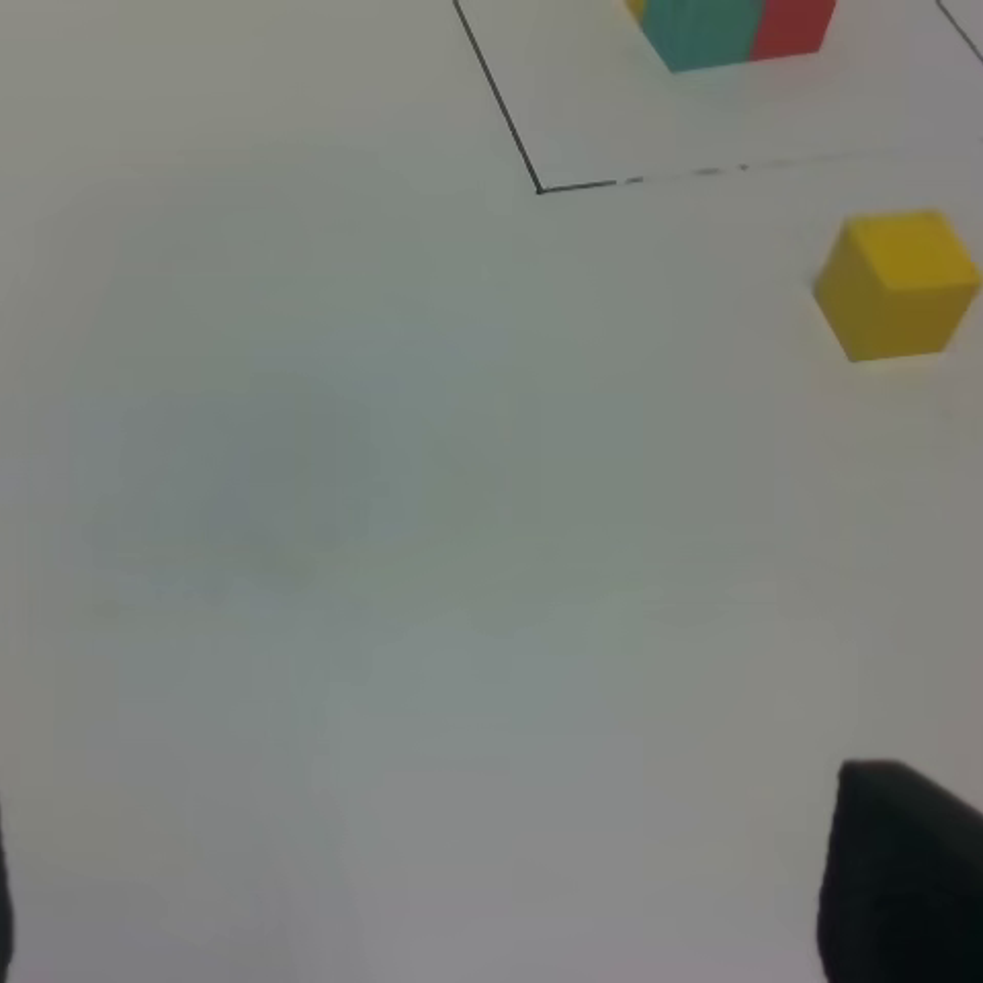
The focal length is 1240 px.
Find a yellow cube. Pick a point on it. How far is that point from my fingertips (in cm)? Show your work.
Where the fingertips would meet: pixel (426, 802), depth ≈ 12.4 cm
Yellow cube: pixel (893, 285), depth ≈ 45.9 cm
Ahead = object depth - fingertip depth = 45.9 - 12.4 = 33.5 cm
Right of the fingertips ≈ 18.0 cm
Down from the fingertips ≈ -10.9 cm
Distance = √(ahead² + right² + down²) = √(33.5² + 18.0² + (-10.9)²) = 39.6 cm
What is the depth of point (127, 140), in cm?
54.6
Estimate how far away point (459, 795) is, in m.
0.377
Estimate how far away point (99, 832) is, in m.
0.366
